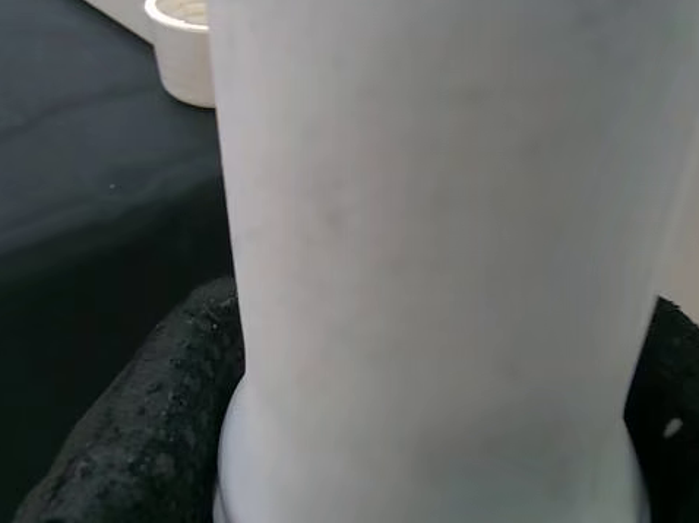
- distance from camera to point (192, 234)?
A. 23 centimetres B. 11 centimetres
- A
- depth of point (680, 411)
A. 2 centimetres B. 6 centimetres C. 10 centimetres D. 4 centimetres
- B
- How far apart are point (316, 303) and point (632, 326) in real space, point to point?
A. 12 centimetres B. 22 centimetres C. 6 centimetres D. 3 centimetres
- D
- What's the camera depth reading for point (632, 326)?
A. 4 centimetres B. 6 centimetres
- B
